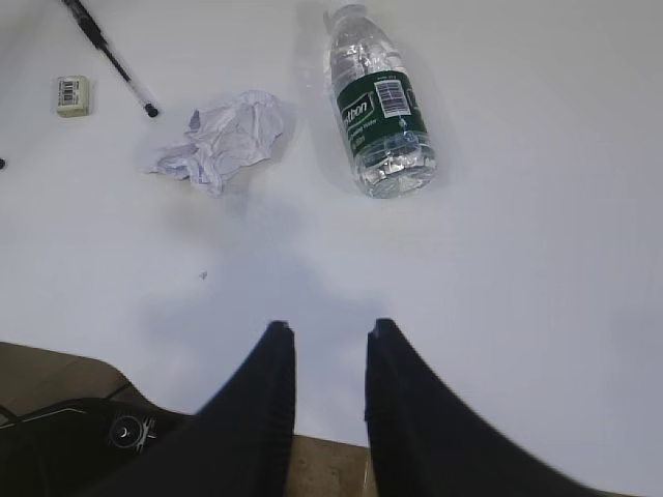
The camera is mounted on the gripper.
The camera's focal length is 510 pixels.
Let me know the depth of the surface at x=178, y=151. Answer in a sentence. From the viewpoint of this photo, the surface at x=178, y=151 is 374 millimeters away.
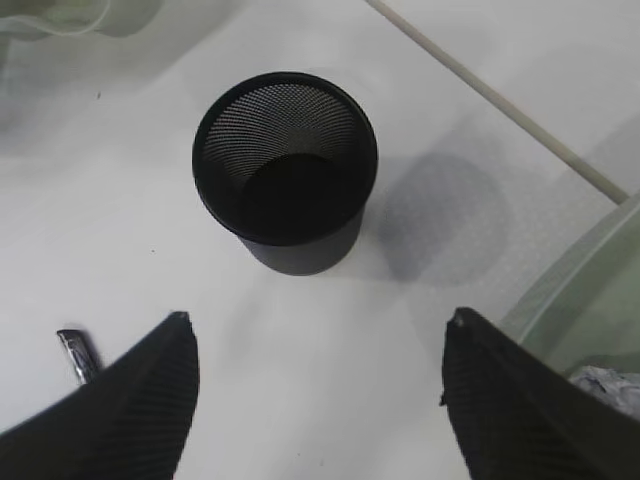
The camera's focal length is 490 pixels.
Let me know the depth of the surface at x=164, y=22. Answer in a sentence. From the viewpoint of this photo, the surface at x=164, y=22 is 359 millimeters away.
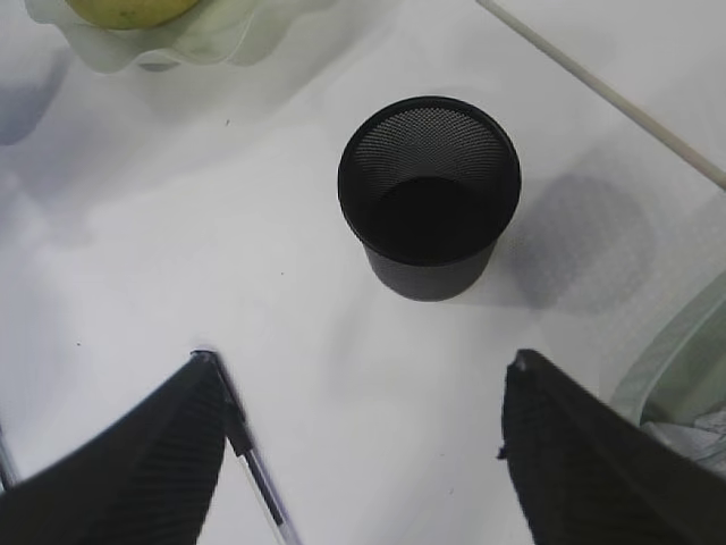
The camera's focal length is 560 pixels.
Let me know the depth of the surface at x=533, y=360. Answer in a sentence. From the viewpoint of this photo, the surface at x=533, y=360 is 109 millimeters away.
